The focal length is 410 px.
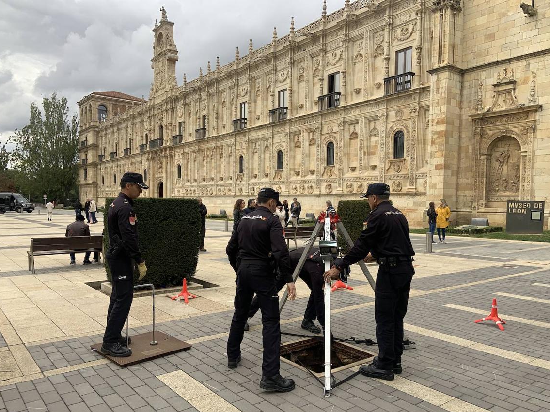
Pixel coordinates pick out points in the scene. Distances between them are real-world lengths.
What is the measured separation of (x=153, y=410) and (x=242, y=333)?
126 cm

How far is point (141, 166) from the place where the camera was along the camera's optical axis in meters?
58.4

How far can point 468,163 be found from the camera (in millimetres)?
23070

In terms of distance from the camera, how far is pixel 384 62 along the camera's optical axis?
26485 mm

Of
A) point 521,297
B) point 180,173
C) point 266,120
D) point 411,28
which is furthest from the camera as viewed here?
point 180,173

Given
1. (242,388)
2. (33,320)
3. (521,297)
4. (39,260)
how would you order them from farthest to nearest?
(39,260) > (521,297) > (33,320) > (242,388)

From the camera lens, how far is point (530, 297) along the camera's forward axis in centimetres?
804

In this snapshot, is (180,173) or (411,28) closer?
(411,28)

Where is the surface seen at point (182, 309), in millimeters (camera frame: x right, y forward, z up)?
(-1585, 7116, -1777)

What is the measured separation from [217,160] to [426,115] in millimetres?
23794

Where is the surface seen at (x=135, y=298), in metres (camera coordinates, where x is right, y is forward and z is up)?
(-2.65, 7.88, -1.76)

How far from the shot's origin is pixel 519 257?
528 inches

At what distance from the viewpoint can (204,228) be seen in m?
15.4

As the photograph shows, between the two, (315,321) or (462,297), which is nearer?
(315,321)

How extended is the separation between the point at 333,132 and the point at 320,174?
3.19m

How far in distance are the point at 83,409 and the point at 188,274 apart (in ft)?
16.6

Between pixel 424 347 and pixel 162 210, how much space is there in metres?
5.42

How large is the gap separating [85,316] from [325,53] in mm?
28374

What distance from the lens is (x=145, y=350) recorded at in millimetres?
5050

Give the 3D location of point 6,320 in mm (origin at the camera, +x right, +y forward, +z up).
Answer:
(-4081, 6300, -1746)

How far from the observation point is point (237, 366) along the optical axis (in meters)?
4.66

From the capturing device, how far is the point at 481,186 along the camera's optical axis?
73.8 feet

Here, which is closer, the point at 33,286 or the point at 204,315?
the point at 204,315
